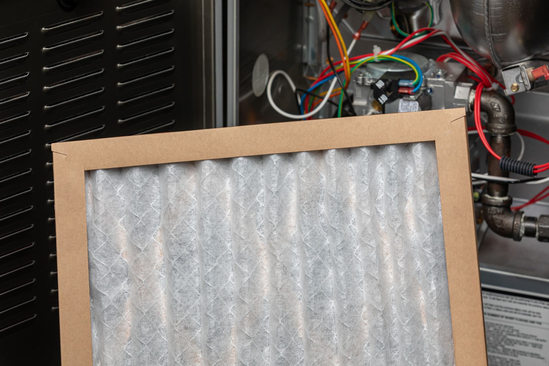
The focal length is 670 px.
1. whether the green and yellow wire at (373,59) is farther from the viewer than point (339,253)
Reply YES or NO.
YES.
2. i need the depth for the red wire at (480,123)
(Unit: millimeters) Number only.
684
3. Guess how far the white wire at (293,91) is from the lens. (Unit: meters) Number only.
0.798
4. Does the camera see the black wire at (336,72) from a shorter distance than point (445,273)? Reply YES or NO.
NO.
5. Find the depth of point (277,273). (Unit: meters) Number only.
0.545
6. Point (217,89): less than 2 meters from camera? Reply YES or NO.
YES.
